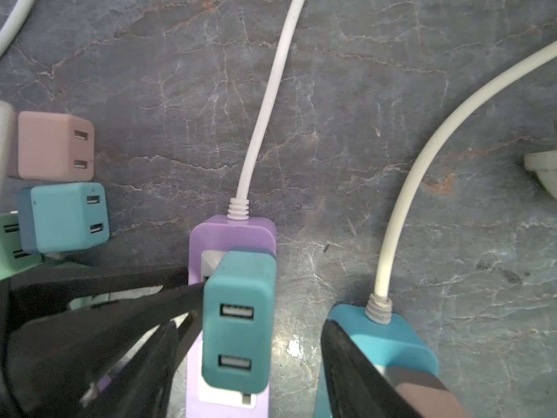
- Suppose both were swapped for identical balls at the same spots. Which ball would appear tinier, the purple power strip or the teal plug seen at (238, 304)?
- the purple power strip
- Using a camera frame where z increases straight out from the lens, is the z value of the teal plug larger than that of the purple power strip?
- no
